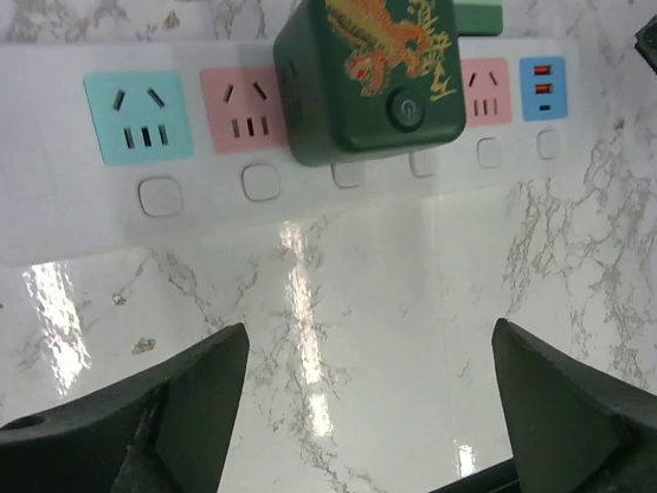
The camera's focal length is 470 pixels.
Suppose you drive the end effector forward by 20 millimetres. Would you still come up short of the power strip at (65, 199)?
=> Yes
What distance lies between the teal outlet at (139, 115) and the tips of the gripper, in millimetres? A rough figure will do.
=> 126 millimetres
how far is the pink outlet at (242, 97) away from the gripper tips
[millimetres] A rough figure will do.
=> 118 millimetres
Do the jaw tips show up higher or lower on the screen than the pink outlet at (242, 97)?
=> Lower
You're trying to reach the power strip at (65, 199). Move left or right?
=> Left
